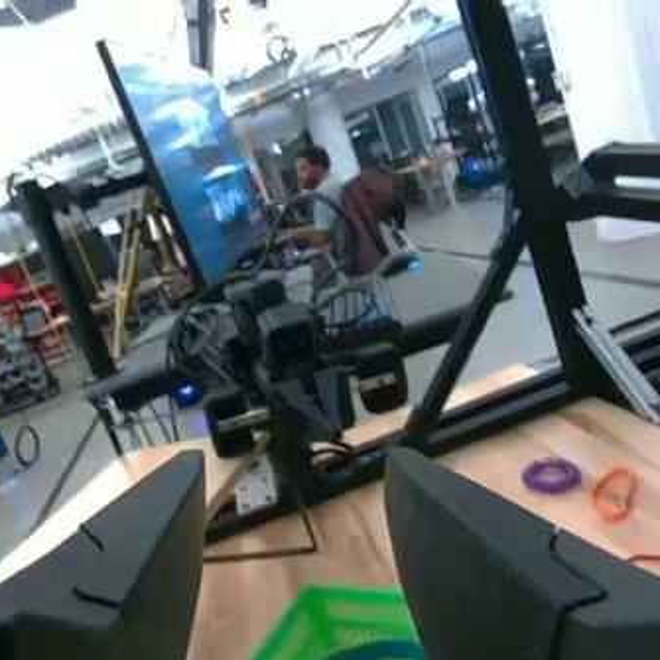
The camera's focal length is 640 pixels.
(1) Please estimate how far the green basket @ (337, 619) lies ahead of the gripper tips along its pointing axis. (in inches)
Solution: 12.0
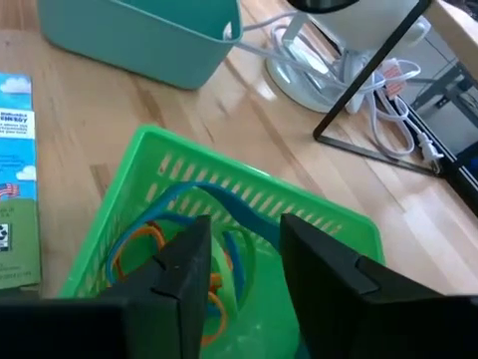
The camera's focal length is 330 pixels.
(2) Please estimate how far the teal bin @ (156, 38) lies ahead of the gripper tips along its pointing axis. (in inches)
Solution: 6.4
